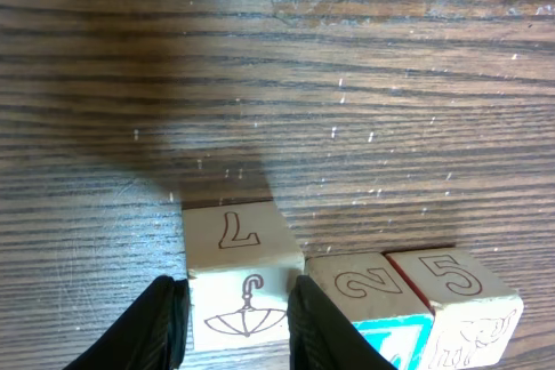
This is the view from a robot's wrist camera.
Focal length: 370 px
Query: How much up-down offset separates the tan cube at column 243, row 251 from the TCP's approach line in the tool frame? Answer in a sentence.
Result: In the wrist view, the vertical jog that puts the tool tip in line with the tan cube at column 243, row 251 is 1.0 cm up.
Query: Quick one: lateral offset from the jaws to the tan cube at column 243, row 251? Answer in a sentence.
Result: With respect to the gripper tips, the lateral displacement of the tan cube at column 243, row 251 is 0.6 cm right.
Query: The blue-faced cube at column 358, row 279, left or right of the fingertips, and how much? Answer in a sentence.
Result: The off-center distance of the blue-faced cube at column 358, row 279 from the gripper centerline is 4.6 cm right.
